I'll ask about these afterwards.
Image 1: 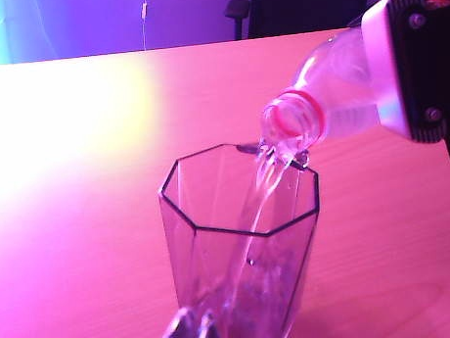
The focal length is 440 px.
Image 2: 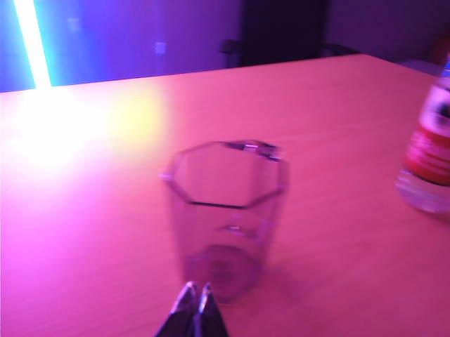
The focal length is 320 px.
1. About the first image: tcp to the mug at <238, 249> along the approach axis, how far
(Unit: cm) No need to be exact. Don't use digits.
Nine centimetres
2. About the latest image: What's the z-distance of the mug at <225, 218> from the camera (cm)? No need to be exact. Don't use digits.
Nineteen centimetres
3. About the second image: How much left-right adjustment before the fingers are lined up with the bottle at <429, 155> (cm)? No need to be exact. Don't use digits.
Twenty centimetres to the right
